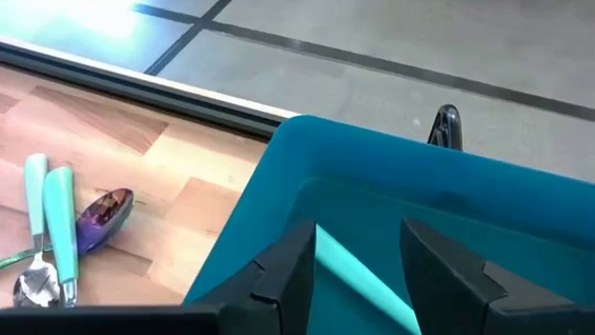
In a copy of this image mirrored left-to-right, is the pale blue spoon handle at (336, 258) to the right or left of the teal handle at (58, 183)?

left

Camera's-eye view: which sideways move, right or left, would carry the gripper clear of the teal handle at (58, 183)?

right

Would panning the wrist camera slightly left bring the teal bin at (577, 233) nearer the image centre?

no

